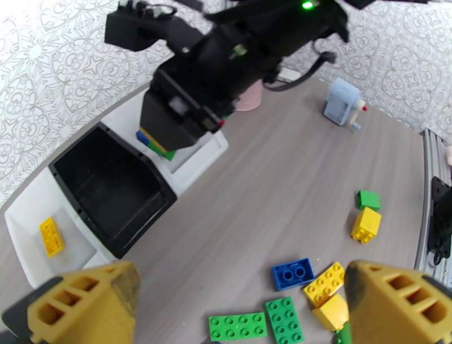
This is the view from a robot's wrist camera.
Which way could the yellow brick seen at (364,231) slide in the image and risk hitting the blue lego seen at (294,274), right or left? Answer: left
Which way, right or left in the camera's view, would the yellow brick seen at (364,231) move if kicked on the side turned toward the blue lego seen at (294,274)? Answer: right
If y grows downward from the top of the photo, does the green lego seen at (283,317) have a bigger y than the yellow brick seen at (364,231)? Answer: yes
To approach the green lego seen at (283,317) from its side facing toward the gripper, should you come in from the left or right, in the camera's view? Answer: left
